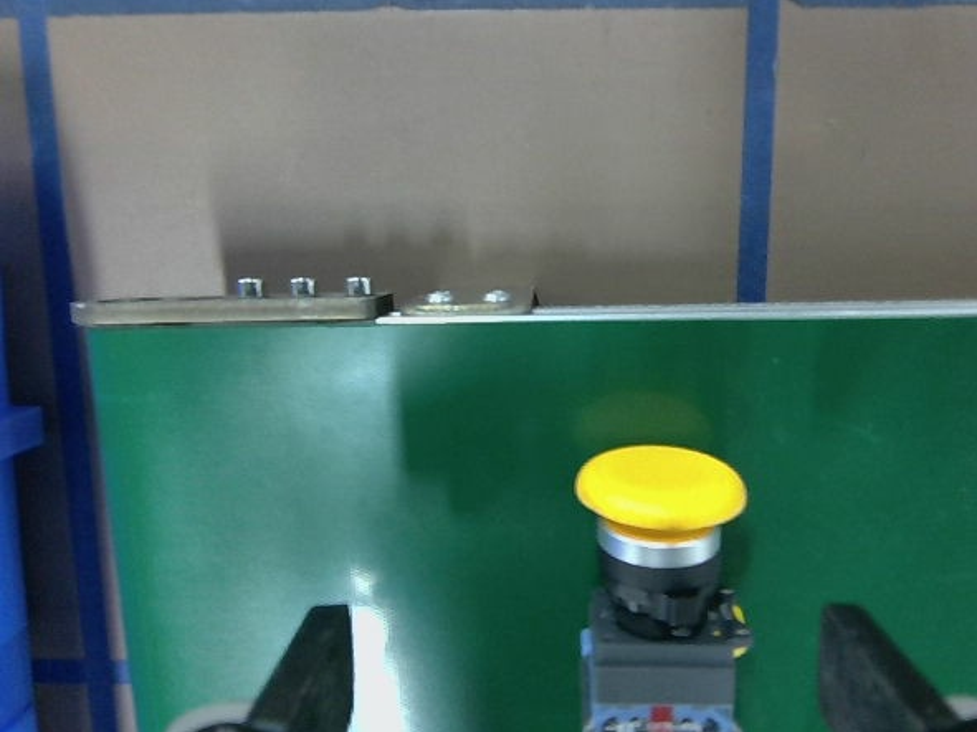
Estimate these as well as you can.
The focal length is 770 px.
After spinning the image half a turn, is the blue bin at (20, 423) on the right-hand side? Answer: yes
If this photo were printed as a transparency, would the yellow button at (673, 491) appear on the right or left when viewed face-down? Answer: left
